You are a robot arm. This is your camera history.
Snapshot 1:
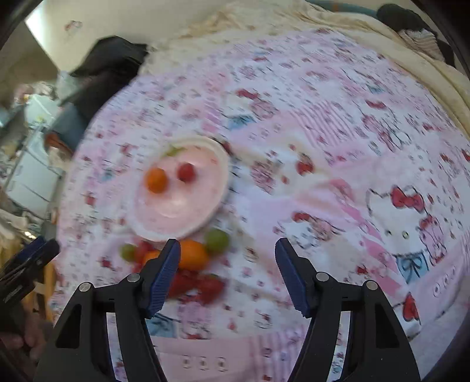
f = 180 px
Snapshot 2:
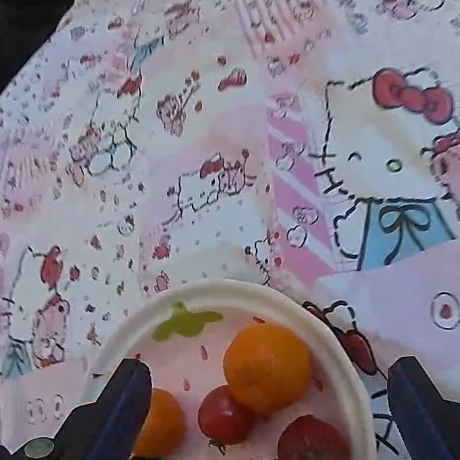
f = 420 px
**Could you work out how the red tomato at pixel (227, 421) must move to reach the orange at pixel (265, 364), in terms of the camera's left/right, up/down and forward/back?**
right by 2.0 centimetres, up by 3.6 centimetres, back by 1.5 centimetres

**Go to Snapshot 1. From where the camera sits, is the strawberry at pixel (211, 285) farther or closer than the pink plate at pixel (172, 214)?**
closer

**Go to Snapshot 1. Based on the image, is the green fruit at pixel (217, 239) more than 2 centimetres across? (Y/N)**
Y

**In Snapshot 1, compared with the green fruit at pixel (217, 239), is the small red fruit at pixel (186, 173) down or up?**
up

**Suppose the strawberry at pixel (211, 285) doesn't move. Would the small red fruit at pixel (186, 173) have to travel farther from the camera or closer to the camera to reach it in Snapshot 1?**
closer

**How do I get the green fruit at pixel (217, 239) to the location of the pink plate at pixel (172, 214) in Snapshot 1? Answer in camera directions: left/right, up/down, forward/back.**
left by 7.8 centimetres, up by 2.2 centimetres, forward by 7.2 centimetres

